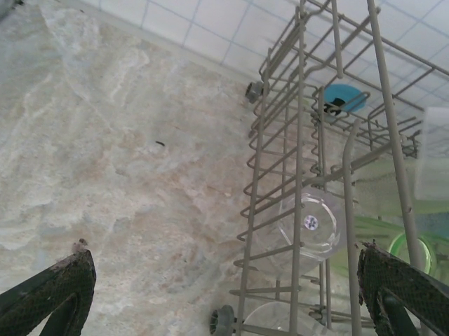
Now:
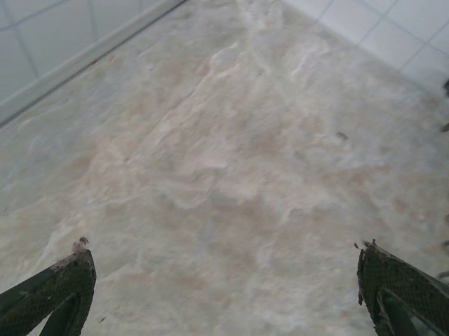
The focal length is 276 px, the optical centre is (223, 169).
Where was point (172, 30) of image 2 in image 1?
out of view
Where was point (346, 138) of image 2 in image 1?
[164, 144]
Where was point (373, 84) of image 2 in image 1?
[191, 85]
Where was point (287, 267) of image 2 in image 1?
[114, 267]
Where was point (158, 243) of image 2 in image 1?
out of view
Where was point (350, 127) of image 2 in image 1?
[168, 133]
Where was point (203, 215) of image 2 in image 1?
[34, 249]
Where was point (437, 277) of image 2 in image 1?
[237, 237]
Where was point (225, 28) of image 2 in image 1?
[37, 60]
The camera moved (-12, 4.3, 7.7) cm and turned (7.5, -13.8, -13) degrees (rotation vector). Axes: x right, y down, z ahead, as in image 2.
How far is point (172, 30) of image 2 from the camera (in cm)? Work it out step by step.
Match in image 1: out of view, so can't triangulate
Depth by eye: about 31.4 cm
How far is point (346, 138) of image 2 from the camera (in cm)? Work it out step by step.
Match in image 1: (164, 144)
Lens distortion: small
Corrected for the turn = (164, 144) rotated by (-7.5, 13.8, 13) degrees = (234, 175)
Disparity in x = 234 - 346 = -112 px
Pixels from centre = 234 - 223 = 11 px
Depth = (focal length * move right - pixels from centre * move ahead) / disparity = (276 * (-12) - 11 * 7.7) / (-112) = (-3312 - 84.7) / (-112) = -3396.7 / (-112) = 30.3 cm
